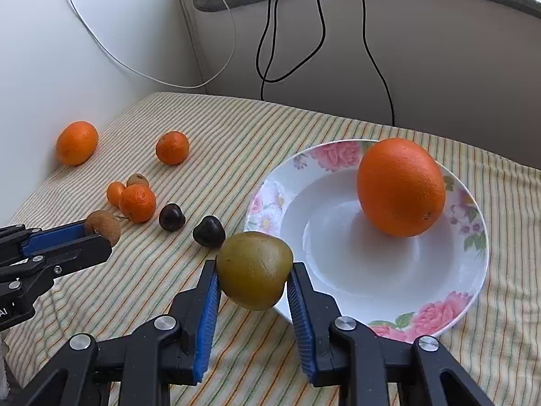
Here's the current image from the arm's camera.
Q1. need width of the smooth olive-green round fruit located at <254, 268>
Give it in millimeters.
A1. 29 millimeters

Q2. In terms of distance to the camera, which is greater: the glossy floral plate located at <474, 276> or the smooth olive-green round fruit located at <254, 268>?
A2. the glossy floral plate

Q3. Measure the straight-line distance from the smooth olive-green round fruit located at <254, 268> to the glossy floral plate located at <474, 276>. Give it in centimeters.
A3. 14.4 centimeters

